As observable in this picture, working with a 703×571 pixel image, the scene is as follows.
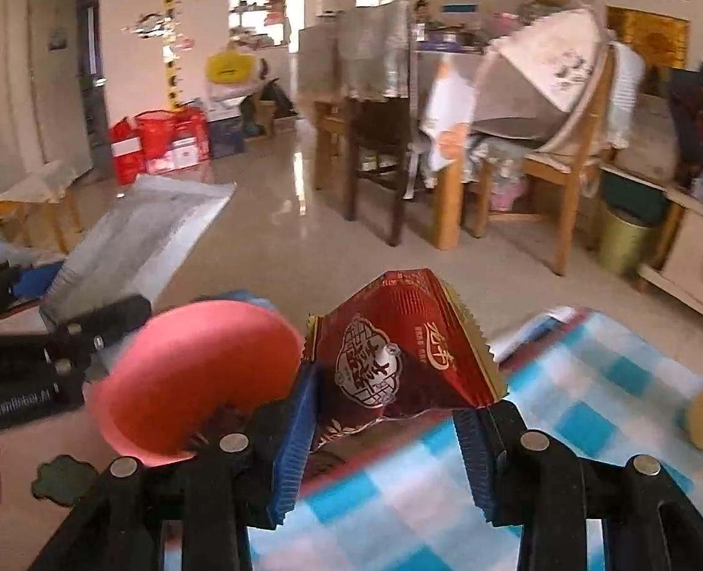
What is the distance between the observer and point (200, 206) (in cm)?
21.5

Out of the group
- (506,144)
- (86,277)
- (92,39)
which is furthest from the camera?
(92,39)

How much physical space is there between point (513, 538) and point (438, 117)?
1.225 meters

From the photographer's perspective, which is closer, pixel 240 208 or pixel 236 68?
pixel 240 208

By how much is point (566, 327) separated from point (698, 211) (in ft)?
3.384

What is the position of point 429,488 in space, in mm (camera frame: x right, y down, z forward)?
(61, 170, 284)

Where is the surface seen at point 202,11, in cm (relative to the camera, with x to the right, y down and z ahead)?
(-126.9, -219.2, 237.3)

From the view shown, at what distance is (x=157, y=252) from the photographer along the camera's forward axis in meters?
0.193

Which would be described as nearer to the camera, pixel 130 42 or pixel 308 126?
pixel 130 42

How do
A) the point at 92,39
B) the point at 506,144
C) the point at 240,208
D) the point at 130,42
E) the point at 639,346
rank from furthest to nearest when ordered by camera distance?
the point at 92,39, the point at 130,42, the point at 240,208, the point at 506,144, the point at 639,346

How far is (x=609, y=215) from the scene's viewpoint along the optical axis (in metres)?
1.275

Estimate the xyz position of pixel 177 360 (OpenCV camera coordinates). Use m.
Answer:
(-0.211, 0.091, 0.425)

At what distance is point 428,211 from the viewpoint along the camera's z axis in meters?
1.817

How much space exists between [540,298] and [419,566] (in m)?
1.186

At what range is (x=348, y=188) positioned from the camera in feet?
5.539

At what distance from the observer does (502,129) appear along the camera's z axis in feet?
4.218

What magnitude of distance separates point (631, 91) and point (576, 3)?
2.167 feet

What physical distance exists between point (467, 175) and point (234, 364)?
1283 mm

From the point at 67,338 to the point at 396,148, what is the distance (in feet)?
4.442

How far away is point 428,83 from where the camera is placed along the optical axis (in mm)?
1139

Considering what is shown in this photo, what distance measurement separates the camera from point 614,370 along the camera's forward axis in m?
0.372

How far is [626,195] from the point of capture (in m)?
1.190
